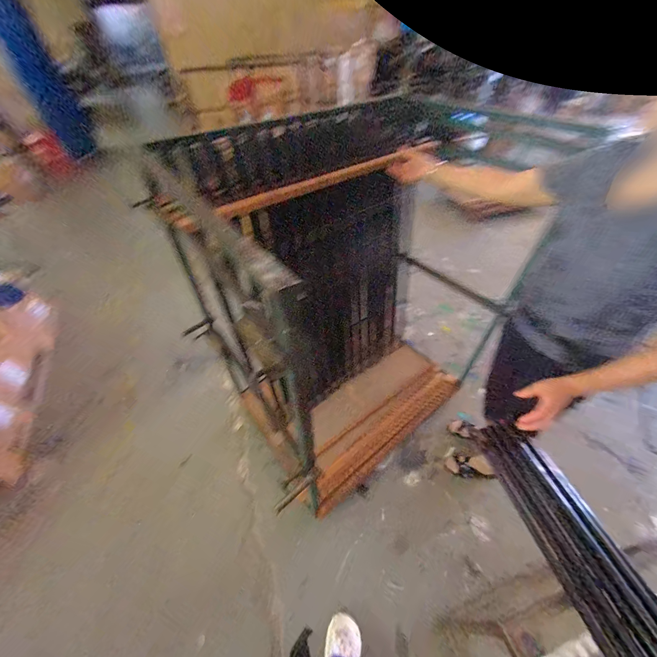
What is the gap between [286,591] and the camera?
1086 millimetres

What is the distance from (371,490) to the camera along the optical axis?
4.089ft

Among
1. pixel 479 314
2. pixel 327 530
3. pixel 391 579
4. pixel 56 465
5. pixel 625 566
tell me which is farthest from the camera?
pixel 479 314

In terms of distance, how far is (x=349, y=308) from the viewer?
55.92 inches

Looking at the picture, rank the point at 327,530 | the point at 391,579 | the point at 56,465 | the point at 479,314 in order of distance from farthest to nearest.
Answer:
1. the point at 479,314
2. the point at 56,465
3. the point at 327,530
4. the point at 391,579

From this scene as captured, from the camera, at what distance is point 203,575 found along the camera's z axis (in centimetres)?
114.1

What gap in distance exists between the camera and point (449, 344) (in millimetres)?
1785

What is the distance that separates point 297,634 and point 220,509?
529mm

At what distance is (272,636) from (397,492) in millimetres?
658

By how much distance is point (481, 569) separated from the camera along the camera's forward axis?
1.080m

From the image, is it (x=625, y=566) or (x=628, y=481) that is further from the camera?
(x=628, y=481)

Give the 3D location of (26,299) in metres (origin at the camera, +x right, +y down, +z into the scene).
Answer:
(-1.635, -0.155, 1.566)

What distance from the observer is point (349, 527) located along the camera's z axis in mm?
1189

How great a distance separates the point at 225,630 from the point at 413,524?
2.547ft

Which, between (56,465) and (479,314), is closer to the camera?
(56,465)

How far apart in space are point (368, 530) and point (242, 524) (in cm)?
53.3

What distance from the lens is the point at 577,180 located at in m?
0.696

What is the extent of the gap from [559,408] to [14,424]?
209.6cm

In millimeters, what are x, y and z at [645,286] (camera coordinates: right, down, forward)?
(624, -83, 569)

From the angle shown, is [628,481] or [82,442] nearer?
[628,481]

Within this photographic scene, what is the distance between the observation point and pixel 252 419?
1474mm

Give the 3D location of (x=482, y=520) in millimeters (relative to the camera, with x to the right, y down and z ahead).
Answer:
(618, 773, 1161)

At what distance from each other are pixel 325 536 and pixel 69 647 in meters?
0.941
